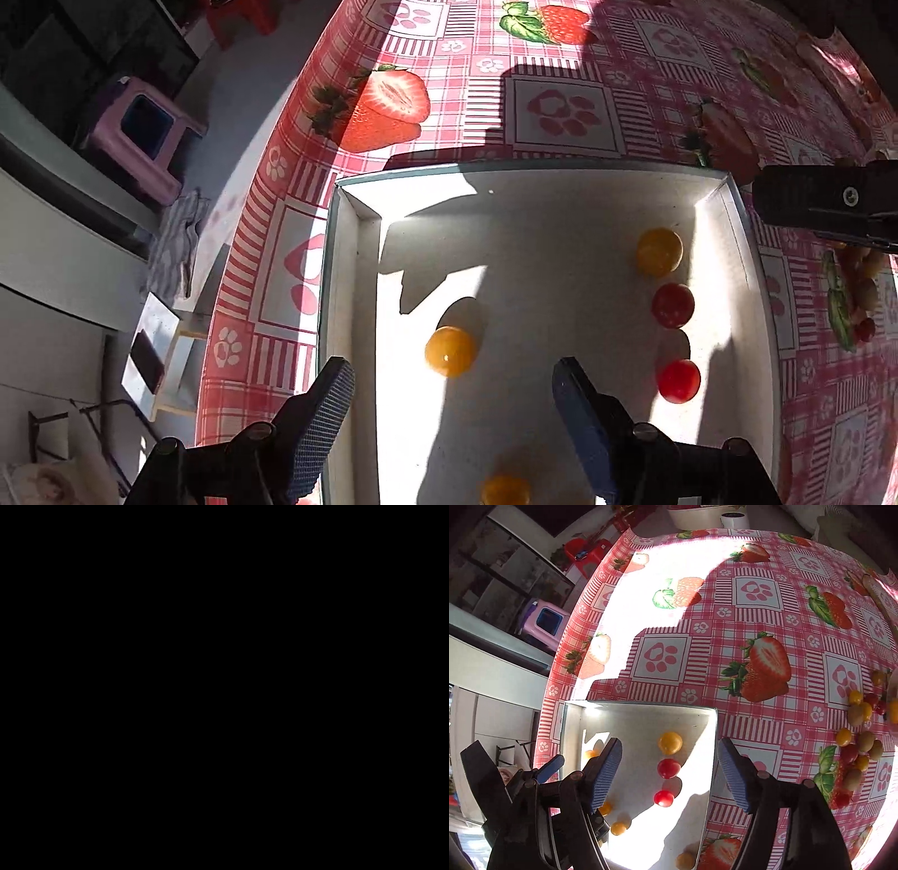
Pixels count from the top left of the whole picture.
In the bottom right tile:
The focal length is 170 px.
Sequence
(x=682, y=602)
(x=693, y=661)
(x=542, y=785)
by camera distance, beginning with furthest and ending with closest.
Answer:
1. (x=682, y=602)
2. (x=693, y=661)
3. (x=542, y=785)

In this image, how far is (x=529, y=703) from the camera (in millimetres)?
1020

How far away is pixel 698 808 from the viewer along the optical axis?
16.0cm

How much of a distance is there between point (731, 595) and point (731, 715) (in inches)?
6.86

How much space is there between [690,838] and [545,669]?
4.799ft

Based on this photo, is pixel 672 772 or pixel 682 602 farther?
pixel 682 602

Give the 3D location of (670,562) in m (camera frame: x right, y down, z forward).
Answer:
(0.001, -0.272, 0.272)

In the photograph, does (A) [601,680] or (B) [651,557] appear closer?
(A) [601,680]

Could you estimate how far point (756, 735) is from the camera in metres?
0.162

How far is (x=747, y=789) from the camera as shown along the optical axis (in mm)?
67

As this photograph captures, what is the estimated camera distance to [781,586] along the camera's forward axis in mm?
183

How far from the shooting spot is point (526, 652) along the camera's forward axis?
90.9 cm

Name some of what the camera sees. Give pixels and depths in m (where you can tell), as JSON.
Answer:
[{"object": "pink stool", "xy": [545, 623], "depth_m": 1.006}, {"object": "white bowl", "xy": [701, 517]}, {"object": "cup", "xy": [734, 519]}]

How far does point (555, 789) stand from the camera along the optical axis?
65 millimetres

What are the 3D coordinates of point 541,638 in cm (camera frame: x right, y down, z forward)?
(-99.3, -45.0, 100.9)

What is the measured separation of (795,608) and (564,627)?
1.508 meters

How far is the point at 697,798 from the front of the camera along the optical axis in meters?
0.163

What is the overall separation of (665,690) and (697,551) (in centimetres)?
30.2
